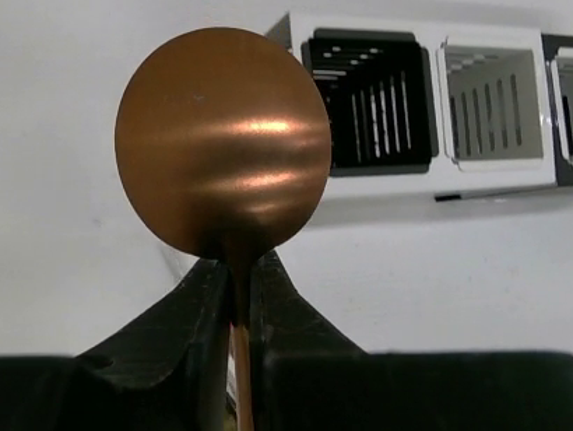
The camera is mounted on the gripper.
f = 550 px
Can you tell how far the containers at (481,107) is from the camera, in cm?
About 42 cm.

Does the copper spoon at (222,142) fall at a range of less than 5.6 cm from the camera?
No.

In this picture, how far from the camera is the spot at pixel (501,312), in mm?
About 514 mm.

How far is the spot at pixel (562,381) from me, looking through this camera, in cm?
About 3 cm.

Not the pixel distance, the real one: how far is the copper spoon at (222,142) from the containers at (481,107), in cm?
About 33 cm.

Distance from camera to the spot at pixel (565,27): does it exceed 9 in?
Yes.

